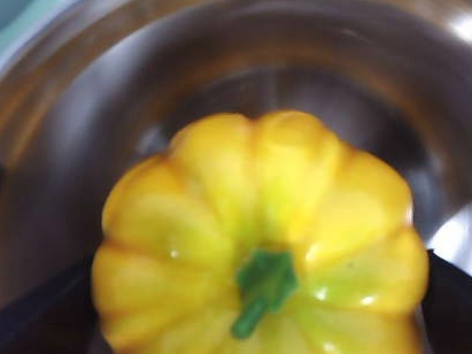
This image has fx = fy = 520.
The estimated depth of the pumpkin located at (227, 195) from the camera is 100 mm.
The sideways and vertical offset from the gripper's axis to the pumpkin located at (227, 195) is 7 mm to the left and 27 mm up.
